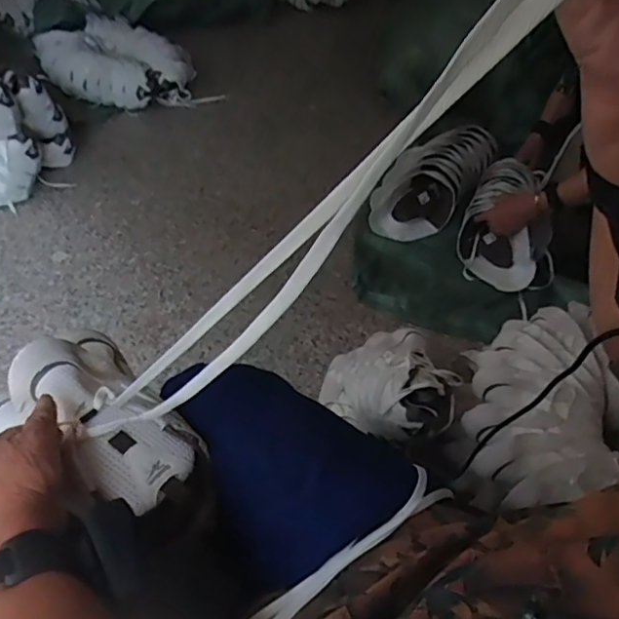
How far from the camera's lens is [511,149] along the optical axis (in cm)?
163.6

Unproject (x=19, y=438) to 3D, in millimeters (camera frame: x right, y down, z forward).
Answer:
(-208, 93, 402)

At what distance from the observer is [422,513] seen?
449 mm

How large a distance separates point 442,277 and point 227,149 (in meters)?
0.772

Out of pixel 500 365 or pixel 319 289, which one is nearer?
pixel 500 365

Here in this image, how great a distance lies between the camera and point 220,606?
1.339 ft

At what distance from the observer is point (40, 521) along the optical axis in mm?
355

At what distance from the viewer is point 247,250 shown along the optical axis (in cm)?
139.6

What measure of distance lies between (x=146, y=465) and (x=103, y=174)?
127.8 centimetres

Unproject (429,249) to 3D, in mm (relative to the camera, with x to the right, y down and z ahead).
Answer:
(306, -152, 1463)

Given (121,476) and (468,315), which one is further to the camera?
(468,315)

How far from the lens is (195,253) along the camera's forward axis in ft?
4.437

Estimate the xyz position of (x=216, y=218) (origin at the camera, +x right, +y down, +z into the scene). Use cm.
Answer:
(-23.9, -23.2, 148.0)

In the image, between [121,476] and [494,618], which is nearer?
[494,618]

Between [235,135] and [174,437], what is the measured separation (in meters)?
1.482

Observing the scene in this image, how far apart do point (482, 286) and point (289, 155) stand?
68.4cm

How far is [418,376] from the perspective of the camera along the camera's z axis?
851 mm

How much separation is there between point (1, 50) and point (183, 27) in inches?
26.67

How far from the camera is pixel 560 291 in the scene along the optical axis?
129.9 cm

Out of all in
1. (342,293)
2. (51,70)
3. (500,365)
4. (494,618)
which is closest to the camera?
(494,618)

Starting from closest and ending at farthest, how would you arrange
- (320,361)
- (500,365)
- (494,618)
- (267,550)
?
(494,618) → (267,550) → (500,365) → (320,361)

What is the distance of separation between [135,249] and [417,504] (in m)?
1.060

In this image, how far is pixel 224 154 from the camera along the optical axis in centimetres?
171.8
